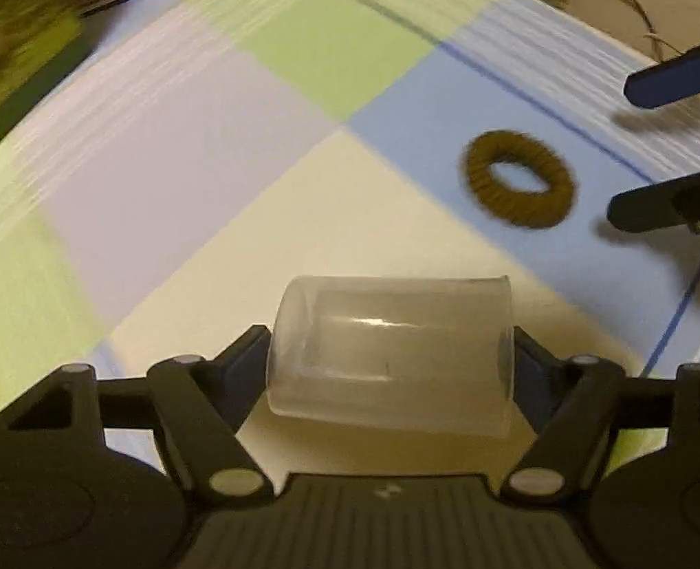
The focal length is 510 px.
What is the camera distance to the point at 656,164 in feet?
0.670

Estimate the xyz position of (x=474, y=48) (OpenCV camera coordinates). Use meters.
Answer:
(0.066, -0.124, 0.245)

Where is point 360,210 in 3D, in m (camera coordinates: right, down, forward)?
(0.004, -0.031, 0.214)

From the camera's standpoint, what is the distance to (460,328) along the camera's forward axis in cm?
13.8

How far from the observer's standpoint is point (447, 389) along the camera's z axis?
5.24 inches

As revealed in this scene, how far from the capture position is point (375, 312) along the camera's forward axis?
14.4cm

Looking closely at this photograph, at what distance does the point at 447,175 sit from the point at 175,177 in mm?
128

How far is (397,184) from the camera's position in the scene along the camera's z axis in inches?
8.55

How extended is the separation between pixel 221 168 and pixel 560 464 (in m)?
0.206

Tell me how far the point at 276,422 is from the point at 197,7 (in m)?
0.262

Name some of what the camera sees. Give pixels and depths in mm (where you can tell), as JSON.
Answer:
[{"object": "counter", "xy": [195, 201], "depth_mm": 226}, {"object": "brown fuzzy hair tie", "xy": [520, 179]}, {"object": "clear plastic cup", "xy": [391, 356]}]

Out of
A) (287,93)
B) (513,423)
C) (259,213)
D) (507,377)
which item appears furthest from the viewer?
(287,93)

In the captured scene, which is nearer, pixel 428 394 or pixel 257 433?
pixel 428 394

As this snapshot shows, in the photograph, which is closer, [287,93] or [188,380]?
[188,380]

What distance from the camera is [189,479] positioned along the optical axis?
2.62 inches

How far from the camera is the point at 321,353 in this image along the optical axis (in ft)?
0.466

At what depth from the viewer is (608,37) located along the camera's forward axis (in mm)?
240

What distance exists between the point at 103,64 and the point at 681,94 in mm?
323
